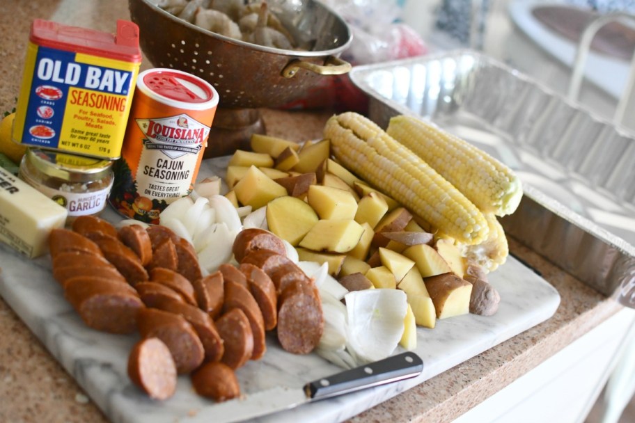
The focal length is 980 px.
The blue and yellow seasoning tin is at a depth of 69.6 centimeters.
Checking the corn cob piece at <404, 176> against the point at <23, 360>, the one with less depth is the point at <23, 360>.
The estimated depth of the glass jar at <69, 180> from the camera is 71.8 centimeters.
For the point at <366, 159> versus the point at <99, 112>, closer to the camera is the point at <99, 112>.
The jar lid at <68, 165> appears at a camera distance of 71.1 centimeters.
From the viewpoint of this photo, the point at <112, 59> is 69.0 centimeters away.
